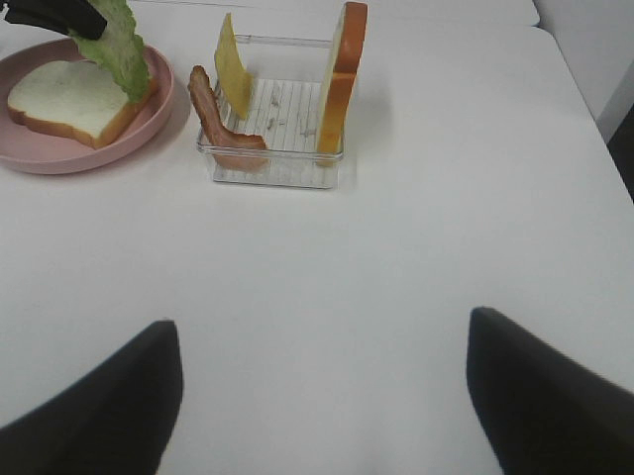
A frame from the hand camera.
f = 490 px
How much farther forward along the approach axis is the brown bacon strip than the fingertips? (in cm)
35.0

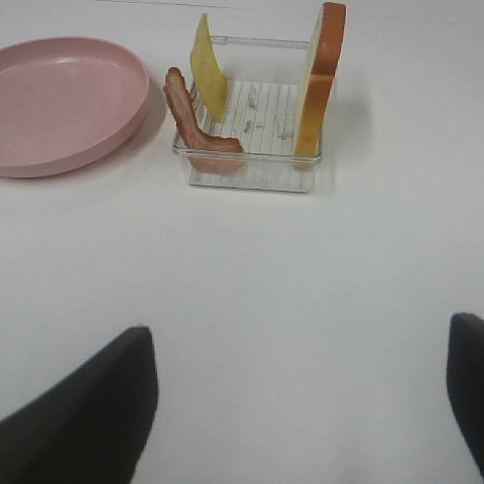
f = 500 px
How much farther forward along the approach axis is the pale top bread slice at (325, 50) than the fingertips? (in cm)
33.0

